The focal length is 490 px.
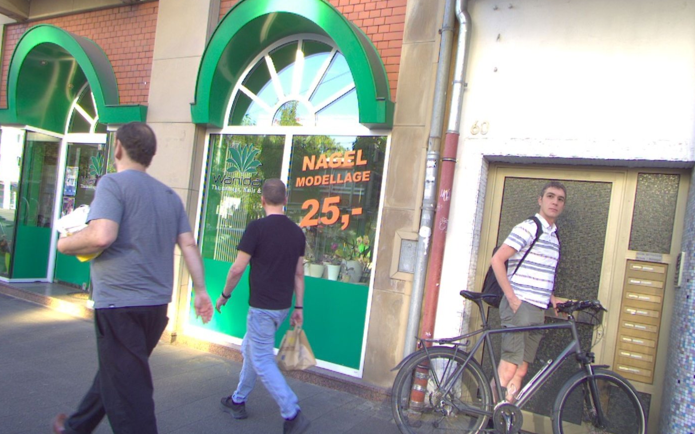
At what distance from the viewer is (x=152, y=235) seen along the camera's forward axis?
249 centimetres

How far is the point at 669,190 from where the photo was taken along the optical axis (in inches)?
147

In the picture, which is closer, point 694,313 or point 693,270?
point 694,313

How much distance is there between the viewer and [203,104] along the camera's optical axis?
5.43 m

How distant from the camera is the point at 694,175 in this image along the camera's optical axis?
12.1ft

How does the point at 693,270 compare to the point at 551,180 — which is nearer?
the point at 693,270

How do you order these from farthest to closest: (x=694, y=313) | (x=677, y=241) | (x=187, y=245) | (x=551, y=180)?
(x=551, y=180) → (x=677, y=241) → (x=694, y=313) → (x=187, y=245)

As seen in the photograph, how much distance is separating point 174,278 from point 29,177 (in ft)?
20.9

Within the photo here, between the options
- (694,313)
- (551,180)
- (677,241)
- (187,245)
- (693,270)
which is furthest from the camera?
(551,180)

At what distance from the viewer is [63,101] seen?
7.68 m

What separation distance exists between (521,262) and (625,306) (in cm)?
94

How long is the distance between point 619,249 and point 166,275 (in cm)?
336

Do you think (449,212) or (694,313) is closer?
(694,313)

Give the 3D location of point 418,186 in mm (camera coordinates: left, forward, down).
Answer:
(-627, 4371, -249)

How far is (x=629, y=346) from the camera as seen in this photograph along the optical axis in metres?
3.82

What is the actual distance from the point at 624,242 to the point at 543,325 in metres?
0.96

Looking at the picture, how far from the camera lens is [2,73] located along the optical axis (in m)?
7.73

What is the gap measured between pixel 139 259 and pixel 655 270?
12.0 ft

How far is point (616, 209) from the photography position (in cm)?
393

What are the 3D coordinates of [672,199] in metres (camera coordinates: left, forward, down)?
(-2.45, 3.73, -0.12)

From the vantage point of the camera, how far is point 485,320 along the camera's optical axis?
12.1 ft

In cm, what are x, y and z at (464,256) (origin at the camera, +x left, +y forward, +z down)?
(-101, 423, 32)

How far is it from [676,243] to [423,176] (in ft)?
6.59
